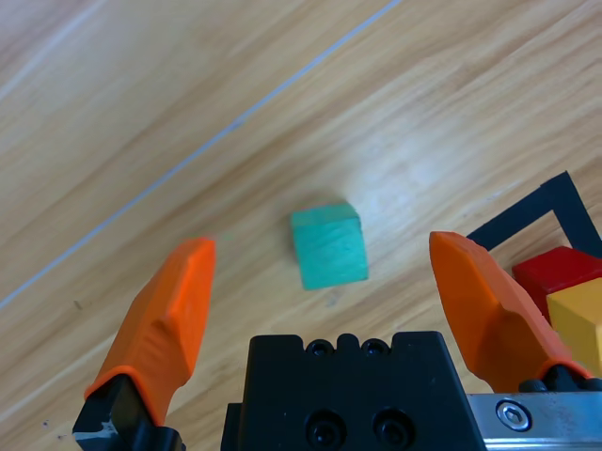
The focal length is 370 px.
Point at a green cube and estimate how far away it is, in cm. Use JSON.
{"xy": [327, 246], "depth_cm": 21.6}
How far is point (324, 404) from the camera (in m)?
0.066
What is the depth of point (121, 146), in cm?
23.7
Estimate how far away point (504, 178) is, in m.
0.249
